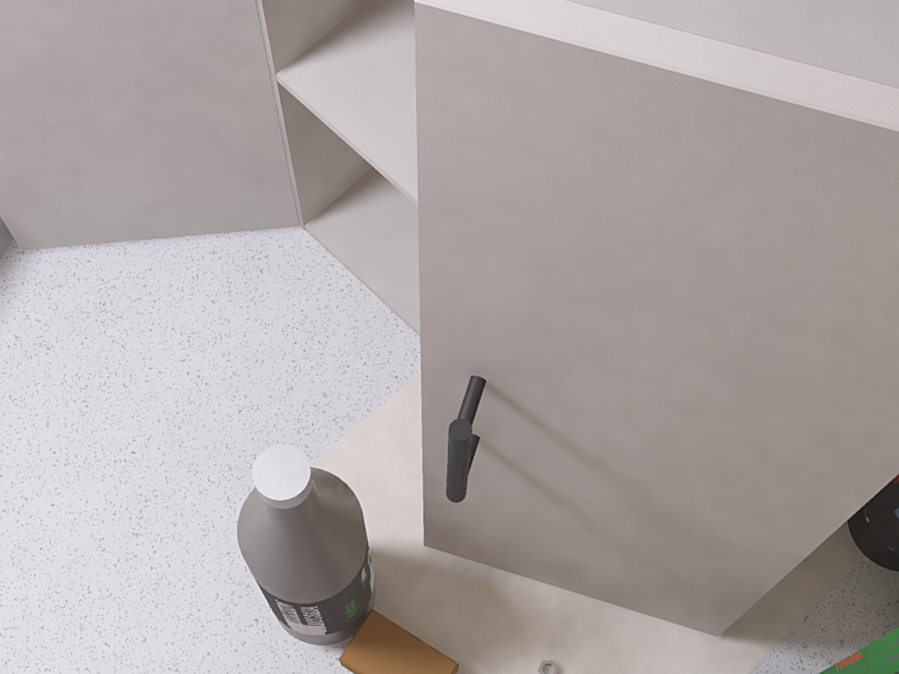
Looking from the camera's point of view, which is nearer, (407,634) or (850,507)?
(850,507)

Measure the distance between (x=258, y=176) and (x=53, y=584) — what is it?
331 mm

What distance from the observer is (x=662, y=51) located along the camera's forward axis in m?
0.384

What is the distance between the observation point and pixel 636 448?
67.1 centimetres

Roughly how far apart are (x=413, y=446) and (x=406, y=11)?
32.2 centimetres

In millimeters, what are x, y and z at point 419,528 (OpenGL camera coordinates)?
(-22, -141, -1002)

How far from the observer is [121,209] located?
1.036m

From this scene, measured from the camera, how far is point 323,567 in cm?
78.7

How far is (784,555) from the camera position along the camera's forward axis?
29.67 inches

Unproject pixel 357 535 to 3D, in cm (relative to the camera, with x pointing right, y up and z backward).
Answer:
(-5.4, -11.7, -80.3)

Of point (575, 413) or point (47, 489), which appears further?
point (47, 489)

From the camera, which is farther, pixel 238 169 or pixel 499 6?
pixel 238 169

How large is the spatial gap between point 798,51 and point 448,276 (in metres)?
0.216

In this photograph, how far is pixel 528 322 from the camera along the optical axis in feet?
1.874

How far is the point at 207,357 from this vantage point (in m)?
1.052

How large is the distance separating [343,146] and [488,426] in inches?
15.60

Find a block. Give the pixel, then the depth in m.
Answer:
(391,650), 0.938 m

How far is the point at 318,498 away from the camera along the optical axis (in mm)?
751
